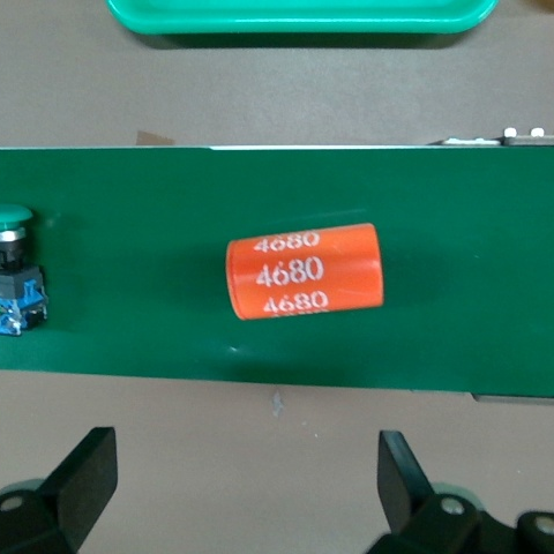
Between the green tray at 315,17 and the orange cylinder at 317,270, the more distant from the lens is the green tray.
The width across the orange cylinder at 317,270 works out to 4cm.
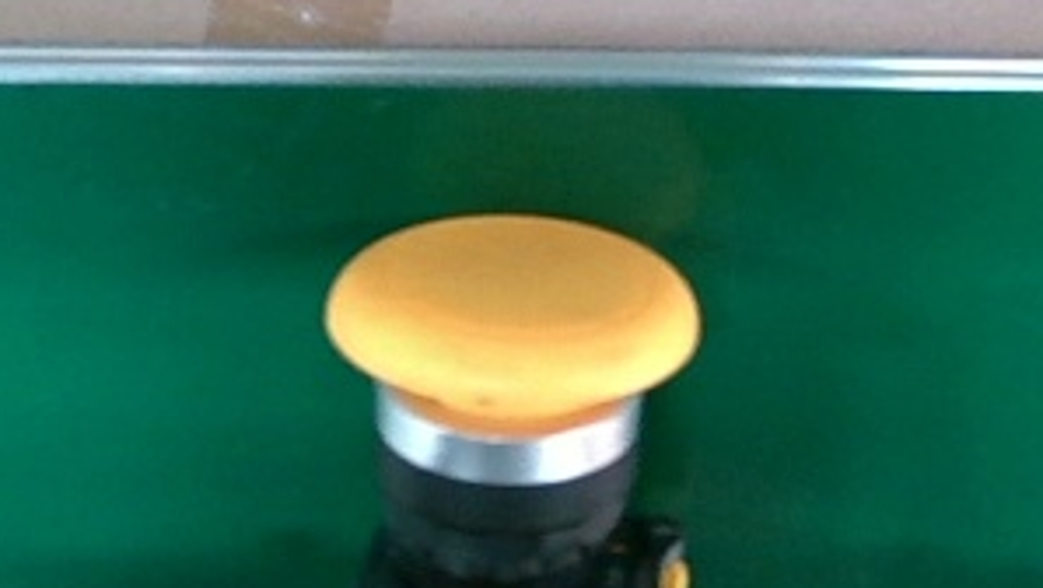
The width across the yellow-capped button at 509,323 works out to 4cm.
